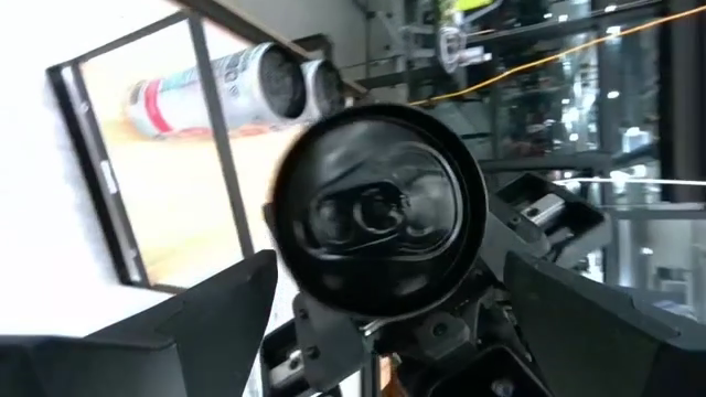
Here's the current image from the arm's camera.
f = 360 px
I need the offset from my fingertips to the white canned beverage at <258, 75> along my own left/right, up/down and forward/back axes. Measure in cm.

7.7 cm to the left; 5.4 cm up; 15.9 cm forward.

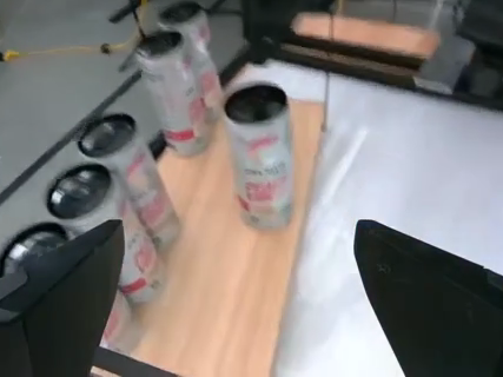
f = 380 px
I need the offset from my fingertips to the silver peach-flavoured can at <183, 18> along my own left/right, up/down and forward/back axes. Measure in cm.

3.3 cm to the left; 6.9 cm up; 38.1 cm forward.

